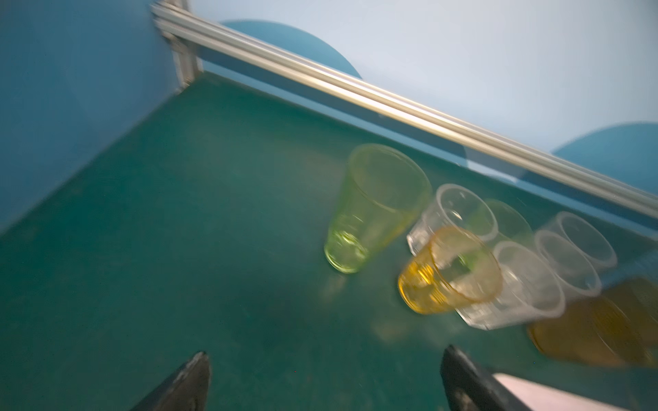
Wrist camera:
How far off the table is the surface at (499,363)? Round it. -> 0 cm
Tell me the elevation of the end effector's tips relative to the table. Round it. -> 16 cm
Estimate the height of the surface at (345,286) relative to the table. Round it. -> 0 cm
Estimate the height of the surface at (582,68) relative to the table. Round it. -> 20 cm
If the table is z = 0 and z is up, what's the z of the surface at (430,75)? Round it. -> 12 cm
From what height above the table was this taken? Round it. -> 27 cm
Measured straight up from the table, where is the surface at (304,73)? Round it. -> 7 cm
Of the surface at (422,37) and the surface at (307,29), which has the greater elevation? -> The surface at (422,37)
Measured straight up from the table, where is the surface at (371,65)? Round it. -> 10 cm
